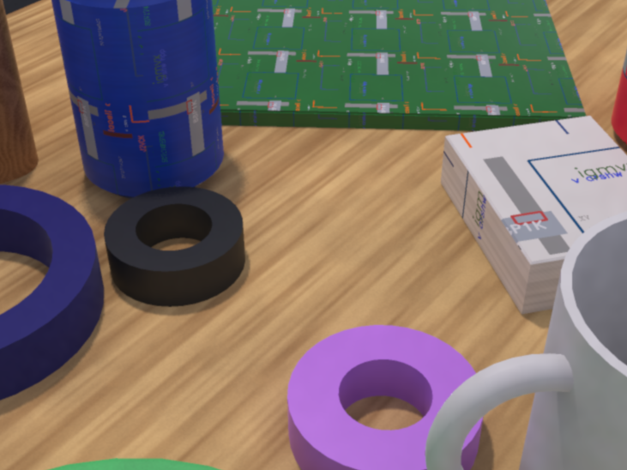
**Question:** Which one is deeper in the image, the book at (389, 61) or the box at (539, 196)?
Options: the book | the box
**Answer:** the book

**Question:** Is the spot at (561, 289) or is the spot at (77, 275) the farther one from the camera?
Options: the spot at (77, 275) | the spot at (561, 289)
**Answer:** the spot at (77, 275)

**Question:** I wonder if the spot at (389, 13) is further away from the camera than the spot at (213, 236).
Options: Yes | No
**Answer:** Yes

